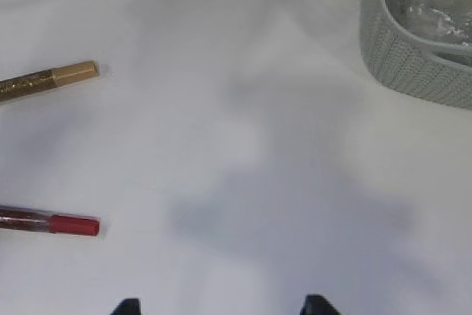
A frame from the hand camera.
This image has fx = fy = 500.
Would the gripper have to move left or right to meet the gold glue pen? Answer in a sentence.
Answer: I'd say left.
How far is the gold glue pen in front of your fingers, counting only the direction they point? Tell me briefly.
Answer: Something like 29.0 cm.
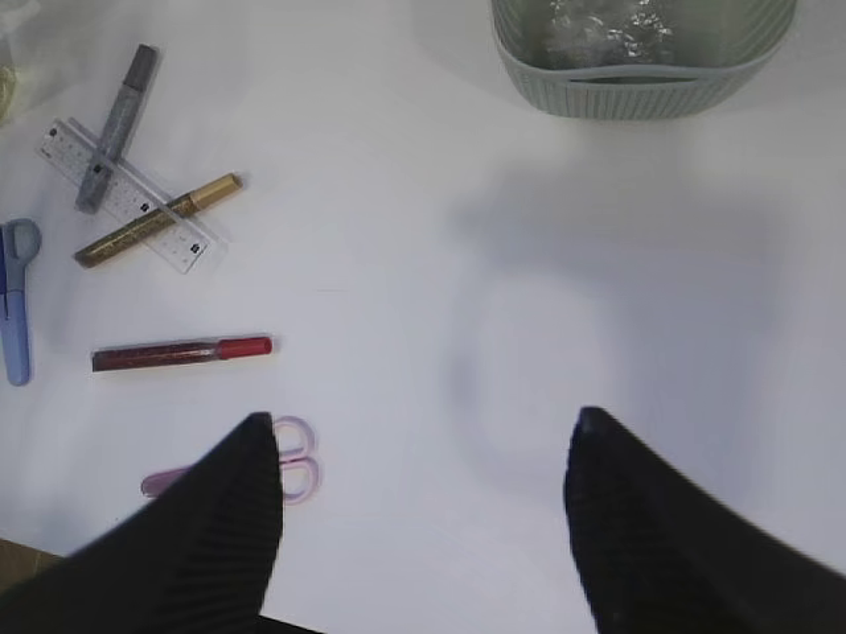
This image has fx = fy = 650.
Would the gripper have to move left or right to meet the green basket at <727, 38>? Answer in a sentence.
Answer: I'd say right.
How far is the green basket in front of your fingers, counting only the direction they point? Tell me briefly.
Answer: Something like 30.7 cm.
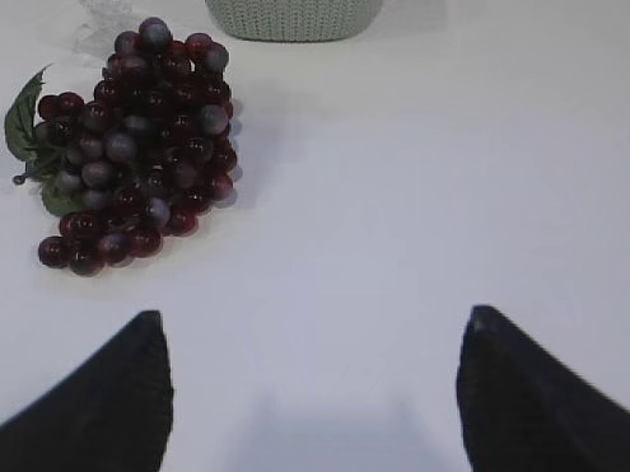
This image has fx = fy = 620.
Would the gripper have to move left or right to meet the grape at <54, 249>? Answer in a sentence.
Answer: I'd say left.
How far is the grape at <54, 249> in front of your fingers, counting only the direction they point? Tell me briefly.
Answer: Something like 22.6 cm.
